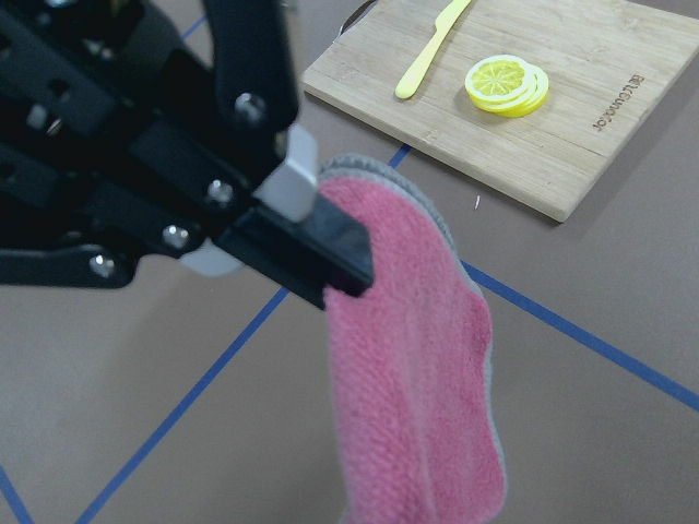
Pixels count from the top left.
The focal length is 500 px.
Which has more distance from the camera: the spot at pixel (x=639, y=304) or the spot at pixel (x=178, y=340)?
In terms of distance to the camera, between the spot at pixel (x=178, y=340) and the spot at pixel (x=639, y=304) the larger belongs to the spot at pixel (x=178, y=340).
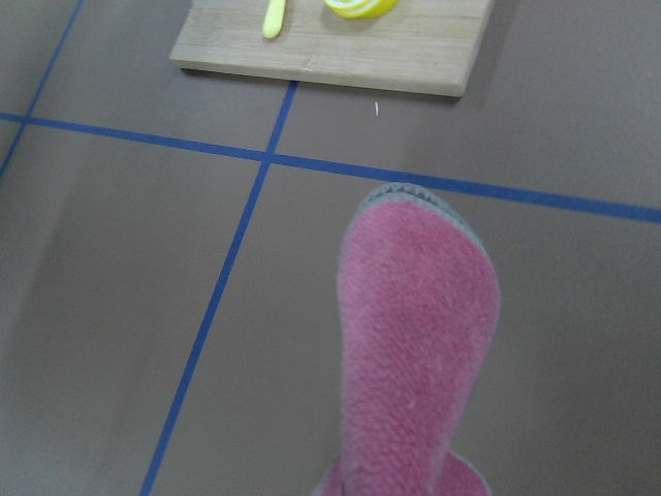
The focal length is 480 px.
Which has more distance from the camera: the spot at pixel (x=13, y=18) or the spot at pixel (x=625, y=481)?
In terms of distance to the camera, between the spot at pixel (x=625, y=481) and the spot at pixel (x=13, y=18) the larger belongs to the spot at pixel (x=13, y=18).
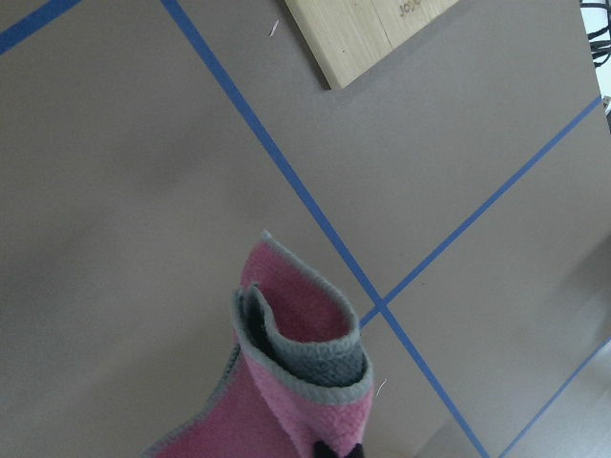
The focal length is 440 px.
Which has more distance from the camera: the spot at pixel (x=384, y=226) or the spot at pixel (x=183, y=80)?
In terms of distance to the camera, between the spot at pixel (x=183, y=80) and the spot at pixel (x=384, y=226) the larger belongs to the spot at pixel (x=384, y=226).
